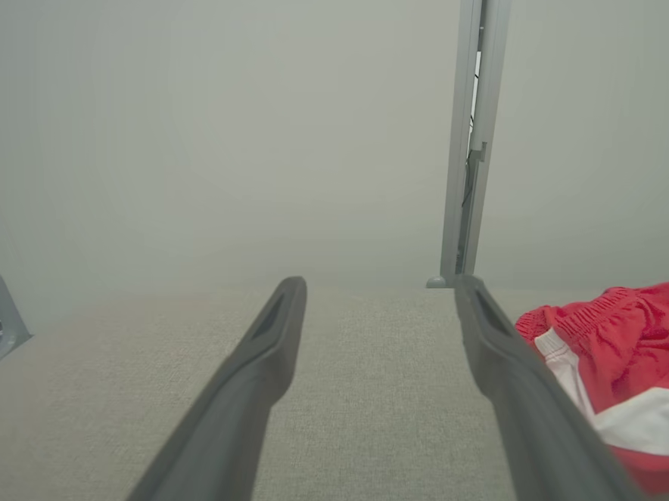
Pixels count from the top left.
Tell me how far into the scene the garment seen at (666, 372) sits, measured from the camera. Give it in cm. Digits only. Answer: 17.5
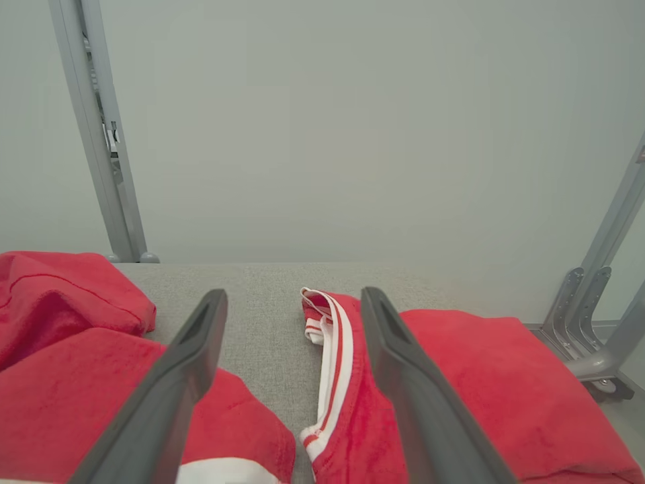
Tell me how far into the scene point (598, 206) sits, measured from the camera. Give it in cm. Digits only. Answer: 69.6
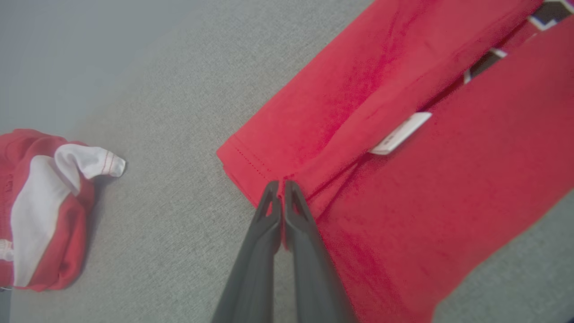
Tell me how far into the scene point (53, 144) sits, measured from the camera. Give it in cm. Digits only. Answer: 19.8
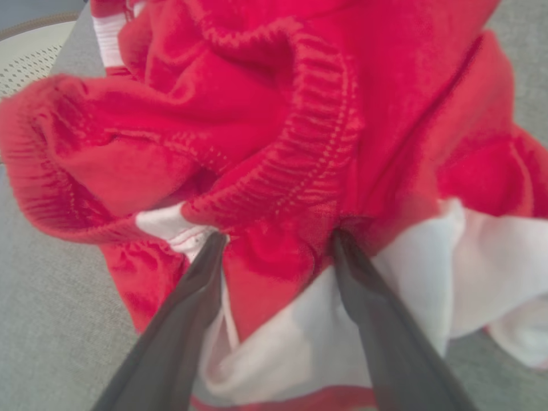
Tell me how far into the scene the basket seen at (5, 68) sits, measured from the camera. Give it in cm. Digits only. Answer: 53.3
